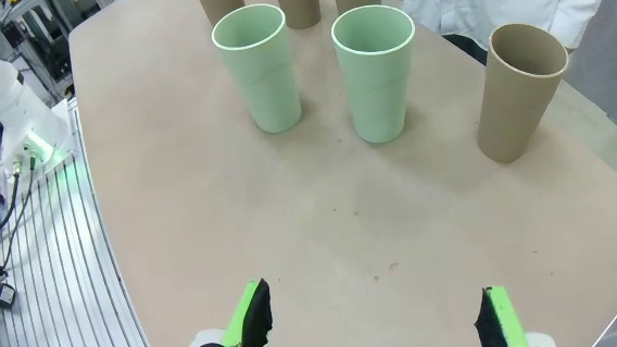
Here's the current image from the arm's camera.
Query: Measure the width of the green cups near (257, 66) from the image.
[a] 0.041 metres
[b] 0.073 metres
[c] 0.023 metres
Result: [b] 0.073 metres
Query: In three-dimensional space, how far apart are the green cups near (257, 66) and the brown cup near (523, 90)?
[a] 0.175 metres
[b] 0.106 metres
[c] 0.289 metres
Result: [c] 0.289 metres
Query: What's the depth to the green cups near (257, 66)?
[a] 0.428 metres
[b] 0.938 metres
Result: [a] 0.428 metres
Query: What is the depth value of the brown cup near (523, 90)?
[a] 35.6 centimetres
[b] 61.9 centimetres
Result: [a] 35.6 centimetres
